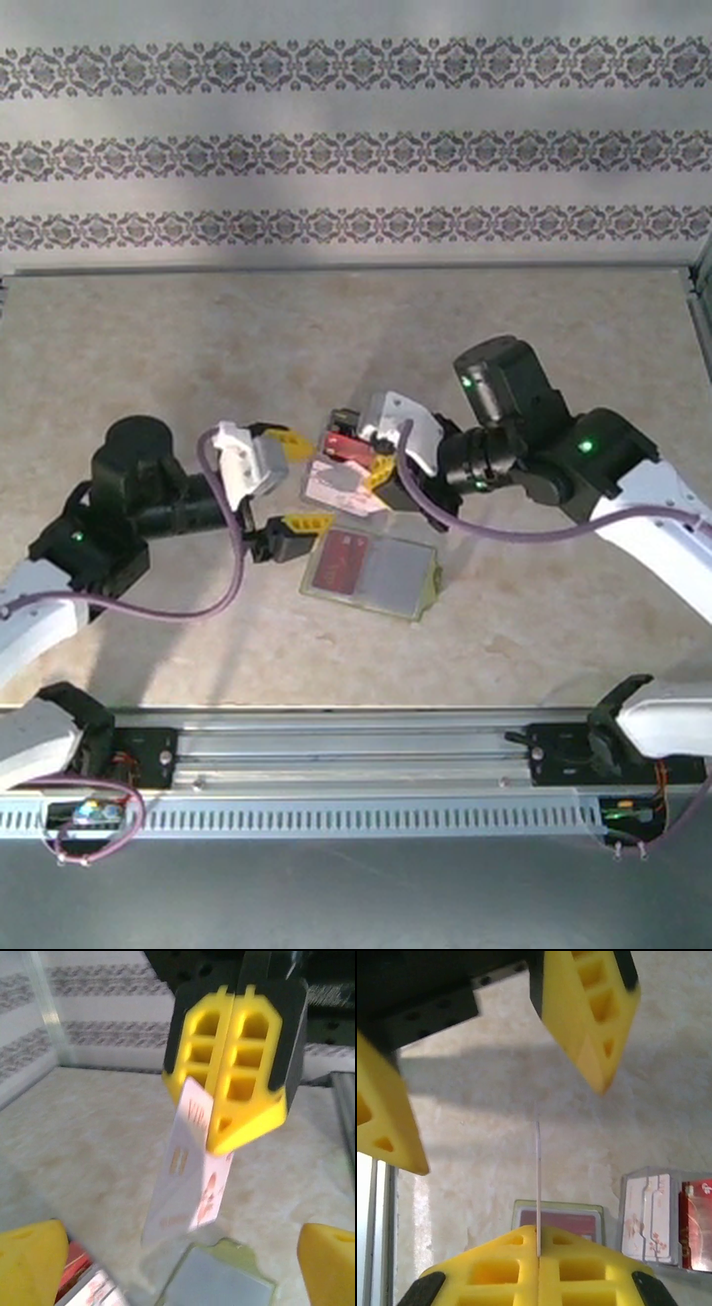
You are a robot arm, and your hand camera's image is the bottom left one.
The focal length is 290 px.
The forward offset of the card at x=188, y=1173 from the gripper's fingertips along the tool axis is 0.02 metres.
